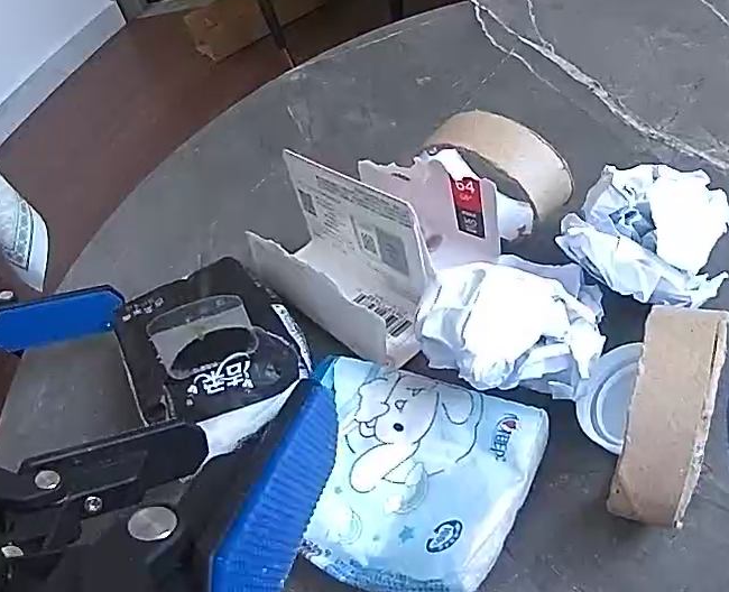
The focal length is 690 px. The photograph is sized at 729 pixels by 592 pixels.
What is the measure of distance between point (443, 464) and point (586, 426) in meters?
0.040

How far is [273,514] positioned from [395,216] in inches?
5.18

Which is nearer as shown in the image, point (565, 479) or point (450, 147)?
point (565, 479)

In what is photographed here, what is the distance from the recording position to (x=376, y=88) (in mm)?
348

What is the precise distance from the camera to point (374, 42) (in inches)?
15.11

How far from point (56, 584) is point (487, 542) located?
10.8 centimetres

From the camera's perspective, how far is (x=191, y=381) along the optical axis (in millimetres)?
199

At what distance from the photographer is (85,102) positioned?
6.207 ft

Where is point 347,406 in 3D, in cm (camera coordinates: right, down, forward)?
(-0.6, 3.2, 20.2)

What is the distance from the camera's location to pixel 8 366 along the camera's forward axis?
1175mm

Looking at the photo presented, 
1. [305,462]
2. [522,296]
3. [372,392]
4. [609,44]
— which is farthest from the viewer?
[609,44]

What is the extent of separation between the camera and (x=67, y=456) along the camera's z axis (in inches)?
6.57

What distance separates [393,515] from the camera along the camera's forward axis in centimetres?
17.7

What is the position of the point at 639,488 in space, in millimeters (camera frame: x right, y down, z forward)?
(58, 44, 140)

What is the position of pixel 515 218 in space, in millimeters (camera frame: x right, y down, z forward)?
(50, -26, 225)

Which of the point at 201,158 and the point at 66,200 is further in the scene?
the point at 66,200

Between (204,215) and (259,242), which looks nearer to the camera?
(259,242)

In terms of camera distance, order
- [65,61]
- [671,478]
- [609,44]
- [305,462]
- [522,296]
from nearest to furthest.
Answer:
1. [305,462]
2. [671,478]
3. [522,296]
4. [609,44]
5. [65,61]

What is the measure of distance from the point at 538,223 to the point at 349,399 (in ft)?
0.321

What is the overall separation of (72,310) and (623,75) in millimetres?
261

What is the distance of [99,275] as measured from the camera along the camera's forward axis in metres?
0.316

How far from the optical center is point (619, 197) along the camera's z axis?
7.35 inches

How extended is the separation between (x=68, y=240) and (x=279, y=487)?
1444mm
